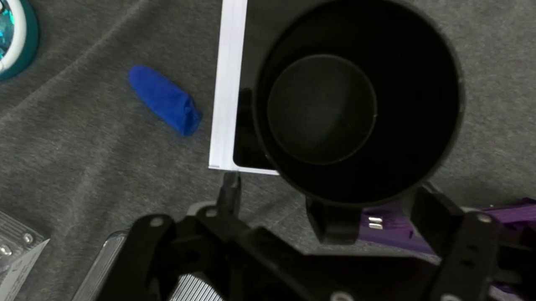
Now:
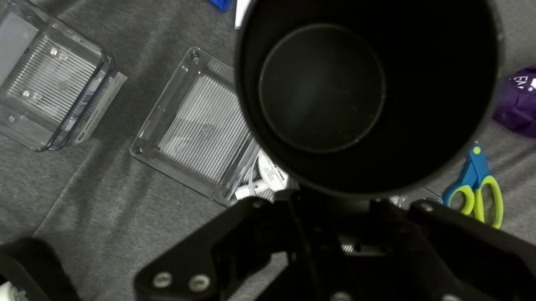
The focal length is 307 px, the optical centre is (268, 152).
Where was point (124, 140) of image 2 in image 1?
out of view
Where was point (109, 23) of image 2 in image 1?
[28, 156]
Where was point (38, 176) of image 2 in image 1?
out of view
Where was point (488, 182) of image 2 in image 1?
out of view
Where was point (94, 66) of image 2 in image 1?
[0, 227]
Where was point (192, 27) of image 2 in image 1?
[144, 158]
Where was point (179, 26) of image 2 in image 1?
[126, 157]
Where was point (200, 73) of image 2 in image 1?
hidden
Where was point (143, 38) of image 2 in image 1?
[74, 176]
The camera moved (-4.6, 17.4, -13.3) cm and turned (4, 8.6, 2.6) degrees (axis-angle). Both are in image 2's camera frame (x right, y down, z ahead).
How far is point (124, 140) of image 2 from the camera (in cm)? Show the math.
In image 1: out of view, so can't triangulate
Estimated depth ≈ 35.3 cm
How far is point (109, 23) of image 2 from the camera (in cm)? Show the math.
In image 1: (28, 156)
Lens distortion: small
Corrected for the turn = (28, 156) rotated by (-4, -8.6, -2.6) degrees = (-57, 193)
Disparity in y = 193 − 23 = 170 px
Pixels from centre = 193 − 152 = 41 px
Depth = (focal length × move down − pixels from centre × move ahead) / disparity = (307 × 17.4 − 41 × (-13.3)) / 170 = (5341.8 − (-545.3)) / 170 = 5887.1 / 170 = 34.6 cm
